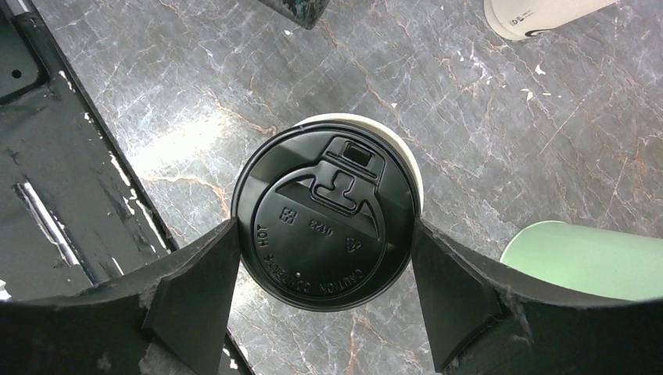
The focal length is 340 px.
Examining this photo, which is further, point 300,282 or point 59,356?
point 300,282

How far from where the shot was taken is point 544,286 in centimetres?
7.8

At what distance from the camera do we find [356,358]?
0.292 meters

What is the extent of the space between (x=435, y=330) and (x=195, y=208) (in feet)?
0.705

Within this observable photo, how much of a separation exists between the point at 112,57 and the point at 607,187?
44.7 cm

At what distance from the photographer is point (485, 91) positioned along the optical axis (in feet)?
0.982

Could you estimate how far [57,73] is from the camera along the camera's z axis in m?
0.255

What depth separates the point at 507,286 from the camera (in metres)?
0.076

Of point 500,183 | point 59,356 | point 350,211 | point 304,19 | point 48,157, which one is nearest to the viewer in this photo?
point 59,356

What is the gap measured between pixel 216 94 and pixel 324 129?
0.158m

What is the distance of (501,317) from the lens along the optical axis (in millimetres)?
71

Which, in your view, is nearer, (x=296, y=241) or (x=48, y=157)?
(x=296, y=241)

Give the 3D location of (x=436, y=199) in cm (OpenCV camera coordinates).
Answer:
(9.4, 1.0, 29.7)

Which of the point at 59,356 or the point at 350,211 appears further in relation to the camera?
the point at 350,211

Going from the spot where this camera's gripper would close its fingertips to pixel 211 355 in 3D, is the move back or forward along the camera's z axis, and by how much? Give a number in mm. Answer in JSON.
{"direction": "back", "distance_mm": 41}

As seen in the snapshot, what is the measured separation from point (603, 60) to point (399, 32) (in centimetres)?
19.8

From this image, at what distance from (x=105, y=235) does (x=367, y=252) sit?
8.82 inches

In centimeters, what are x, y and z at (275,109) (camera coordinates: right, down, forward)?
(-4.4, -6.5, 27.6)

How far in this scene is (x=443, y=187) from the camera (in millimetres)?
297

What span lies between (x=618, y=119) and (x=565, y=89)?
0.204 feet

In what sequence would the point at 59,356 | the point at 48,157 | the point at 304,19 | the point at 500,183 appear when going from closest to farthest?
the point at 59,356, the point at 304,19, the point at 48,157, the point at 500,183

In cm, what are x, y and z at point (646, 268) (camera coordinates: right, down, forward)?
(18.4, 4.6, 19.5)

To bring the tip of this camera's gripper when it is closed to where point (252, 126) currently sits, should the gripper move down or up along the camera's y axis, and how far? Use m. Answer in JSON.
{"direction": "up", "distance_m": 0.068}

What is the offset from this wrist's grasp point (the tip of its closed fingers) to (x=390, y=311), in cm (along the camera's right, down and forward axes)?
(5.5, 9.0, 14.5)

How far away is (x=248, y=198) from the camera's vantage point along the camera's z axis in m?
0.147

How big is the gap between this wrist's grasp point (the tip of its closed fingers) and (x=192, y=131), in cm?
17.2

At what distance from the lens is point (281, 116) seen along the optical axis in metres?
0.277
